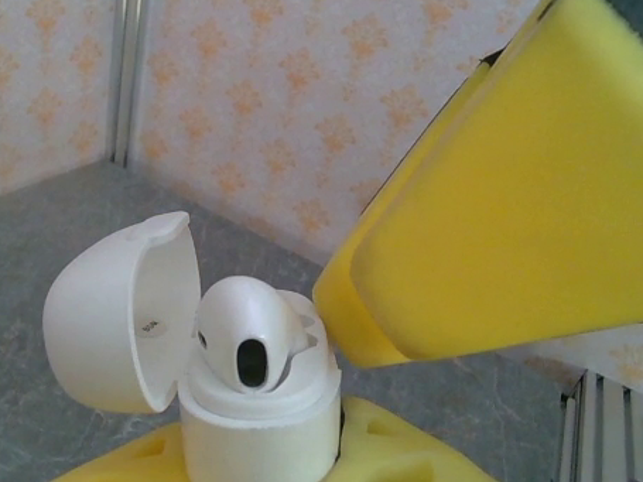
**Question:** After a quarter turn counterclockwise, is the seated white earbud at (250, 328) below or above the lid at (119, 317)?
A. above
B. below
**Answer:** A. above

**Question:** From the camera's angle, does the seated white earbud at (250, 328) head right if it's pushed at the lid?
A. yes
B. no
**Answer:** B. no

